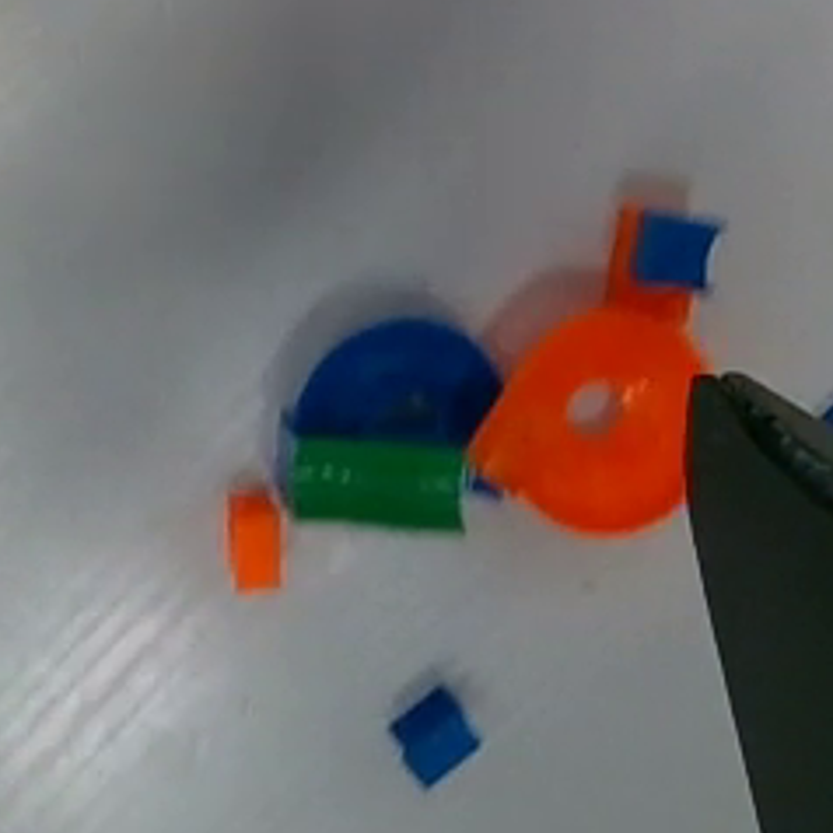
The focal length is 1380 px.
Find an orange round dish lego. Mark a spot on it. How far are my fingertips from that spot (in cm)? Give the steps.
Where the fingertips would meet: pixel (304, 395), depth ≈ 14.9 cm
Orange round dish lego: pixel (579, 435), depth ≈ 28.6 cm
Forward = object depth - fingertip depth = 28.6 - 14.9 = 13.7 cm
Right of the fingertips ≈ 5.2 cm
Down from the fingertips ≈ 2.5 cm
Straight-line distance = sqrt(forward^2 + right^2 + down^2) = sqrt(13.7^2 + 5.2^2 + 2.5^2) = 14.9 cm
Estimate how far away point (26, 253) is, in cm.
27.5
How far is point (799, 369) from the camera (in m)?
0.31
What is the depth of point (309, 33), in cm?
28.0
